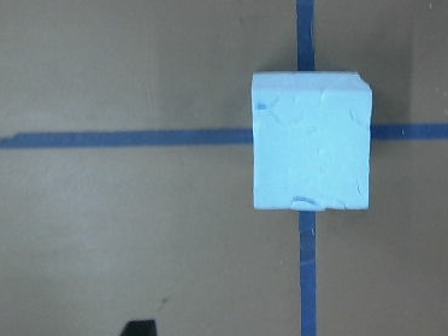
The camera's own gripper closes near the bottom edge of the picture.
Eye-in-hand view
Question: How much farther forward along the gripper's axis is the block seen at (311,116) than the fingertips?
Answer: 11.9 cm

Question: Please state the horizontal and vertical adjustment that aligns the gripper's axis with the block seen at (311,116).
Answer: Right: 0.2 cm, then up: 5.0 cm

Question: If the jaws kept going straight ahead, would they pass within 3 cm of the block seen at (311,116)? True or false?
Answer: False

